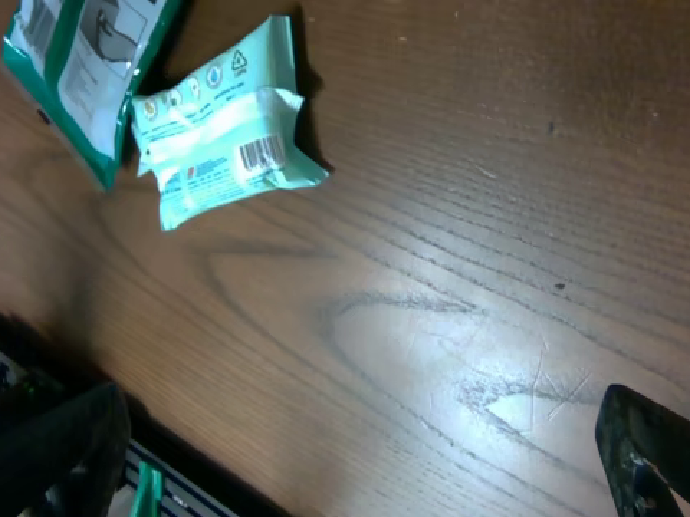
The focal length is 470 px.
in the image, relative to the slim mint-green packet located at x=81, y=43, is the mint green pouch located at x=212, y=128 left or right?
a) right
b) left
a) right
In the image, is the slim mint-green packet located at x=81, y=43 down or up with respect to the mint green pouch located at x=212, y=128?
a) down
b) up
b) up
